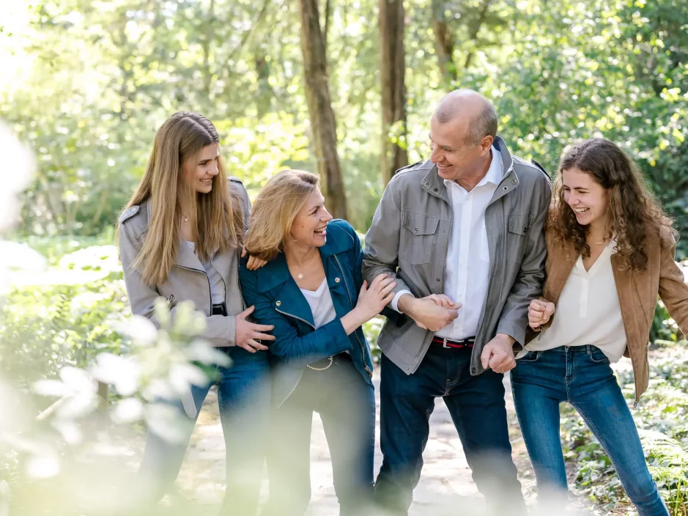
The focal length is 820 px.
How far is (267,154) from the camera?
413 inches

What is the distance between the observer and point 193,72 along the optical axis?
629 inches

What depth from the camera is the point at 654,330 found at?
8950 millimetres

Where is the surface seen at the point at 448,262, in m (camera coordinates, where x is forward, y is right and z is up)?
(3.41, 0.43, -0.02)

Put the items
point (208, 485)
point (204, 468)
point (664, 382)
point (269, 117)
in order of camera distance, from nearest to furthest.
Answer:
point (208, 485)
point (204, 468)
point (664, 382)
point (269, 117)

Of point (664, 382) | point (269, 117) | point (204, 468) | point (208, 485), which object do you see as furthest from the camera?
point (269, 117)

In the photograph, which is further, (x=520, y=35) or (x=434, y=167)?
(x=520, y=35)

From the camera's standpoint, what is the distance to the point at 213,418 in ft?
21.2

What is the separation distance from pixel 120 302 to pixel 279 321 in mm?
4650

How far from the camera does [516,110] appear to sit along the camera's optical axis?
9.23 meters

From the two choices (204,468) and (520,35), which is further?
(520,35)

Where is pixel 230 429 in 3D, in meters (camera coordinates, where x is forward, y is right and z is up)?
(3.23, -0.45, -0.67)

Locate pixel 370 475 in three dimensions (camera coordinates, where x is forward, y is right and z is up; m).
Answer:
(3.37, 0.11, -0.89)

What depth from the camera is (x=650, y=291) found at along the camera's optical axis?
3.14 metres

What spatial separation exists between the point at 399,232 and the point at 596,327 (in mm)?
872

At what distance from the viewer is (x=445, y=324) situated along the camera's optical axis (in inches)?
127

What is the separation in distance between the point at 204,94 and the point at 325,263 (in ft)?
41.0

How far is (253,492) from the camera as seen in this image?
3.89 ft

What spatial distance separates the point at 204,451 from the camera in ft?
18.0

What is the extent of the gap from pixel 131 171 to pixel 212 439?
20.7 feet

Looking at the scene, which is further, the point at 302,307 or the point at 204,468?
the point at 204,468

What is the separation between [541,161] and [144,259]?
262 inches

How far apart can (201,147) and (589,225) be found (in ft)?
5.16
